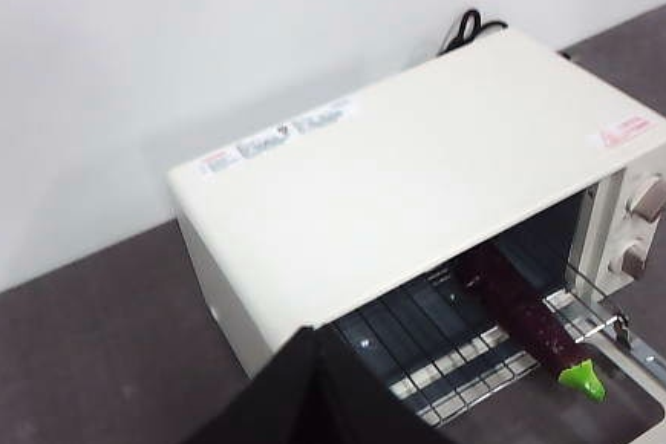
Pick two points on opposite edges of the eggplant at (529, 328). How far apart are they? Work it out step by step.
Actual size ~ 3.3 cm
Edges: (517, 340), (549, 311)
Size in pixels = sqrt((549 - 517)**2 + (340 - 311)**2) = 43 px
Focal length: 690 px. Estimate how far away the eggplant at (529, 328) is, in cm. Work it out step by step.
Depth = focal length * actual size / size in pixels = 690 * 3.3 / 43 = 53.0 cm
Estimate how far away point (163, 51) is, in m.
0.70
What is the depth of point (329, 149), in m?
0.57
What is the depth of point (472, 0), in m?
0.86
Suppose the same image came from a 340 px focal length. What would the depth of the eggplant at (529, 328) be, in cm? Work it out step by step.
Depth = focal length * actual size / size in pixels = 340 * 3.3 / 43 = 26.1 cm
